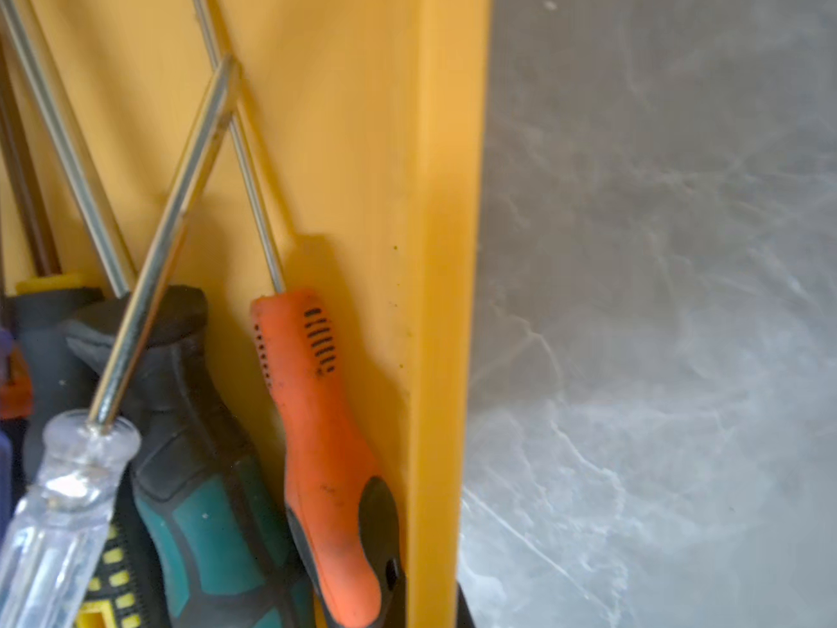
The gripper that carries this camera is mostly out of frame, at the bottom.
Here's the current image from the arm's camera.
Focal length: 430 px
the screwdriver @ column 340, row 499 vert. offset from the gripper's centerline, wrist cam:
14 millimeters up
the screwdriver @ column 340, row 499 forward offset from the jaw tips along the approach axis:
14 millimeters
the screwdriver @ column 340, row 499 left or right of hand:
left
